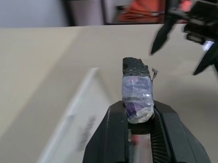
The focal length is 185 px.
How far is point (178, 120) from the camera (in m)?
0.075
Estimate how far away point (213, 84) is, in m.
0.373
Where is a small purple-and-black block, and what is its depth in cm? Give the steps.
Pixel: (137, 92)
Endpoints: (121, 91), (152, 89)
Apparent span = sqrt((152 - 121)**2 + (91 - 89)**2) = 31 px
Actual span ~ 1.6 cm
Distance from the camera = focal length * actual span / apparent span = 185 * 1.6 / 31 = 9.5 cm
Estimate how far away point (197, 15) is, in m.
0.262
